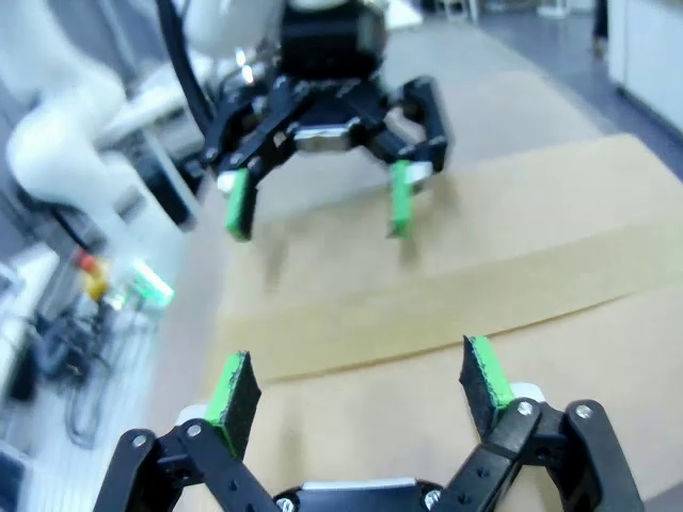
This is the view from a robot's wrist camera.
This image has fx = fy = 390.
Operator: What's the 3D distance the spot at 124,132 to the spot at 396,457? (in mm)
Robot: 1773 mm
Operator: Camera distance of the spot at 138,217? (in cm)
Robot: 57.3 cm
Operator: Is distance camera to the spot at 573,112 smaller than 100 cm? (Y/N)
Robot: Y
